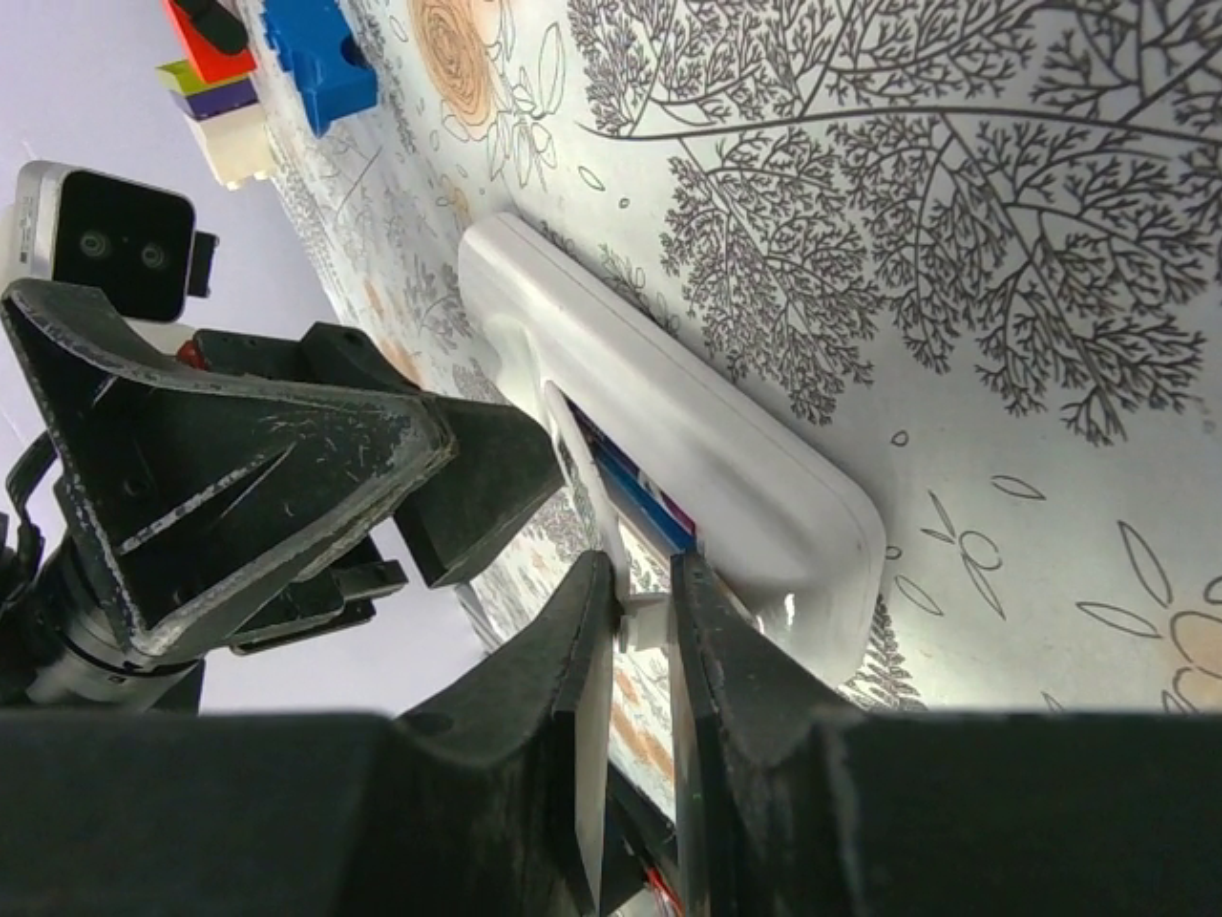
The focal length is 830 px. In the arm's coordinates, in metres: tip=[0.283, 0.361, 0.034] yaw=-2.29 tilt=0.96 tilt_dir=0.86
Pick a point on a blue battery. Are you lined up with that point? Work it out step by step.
Blue battery: pixel (648, 501)
Going straight down, the gripper lands at: (695, 538)
Gap right in the picture ~ -0.014 m
Gap up in the picture ~ -0.003 m
Picture right, in the arm's axes = (cos(yaw), sin(yaw)) = (cos(-2.29), sin(-2.29)) = (-0.659, -0.752)
Picture up, in the arm's axes = (-sin(yaw), cos(yaw)) = (0.752, -0.659)
Move = gap right * picture right + gap up * picture up = -0.014 * (-0.659, -0.752) + (-0.003) * (0.752, -0.659) = (0.007, 0.013) m
Target = tip + move = (0.283, 0.361) + (0.007, 0.013) = (0.290, 0.374) m
Length of the move = sqrt(0.007**2 + 0.013**2) = 0.015 m
Lined up (within 0.02 m)? 0.015 < 0.02, so yes
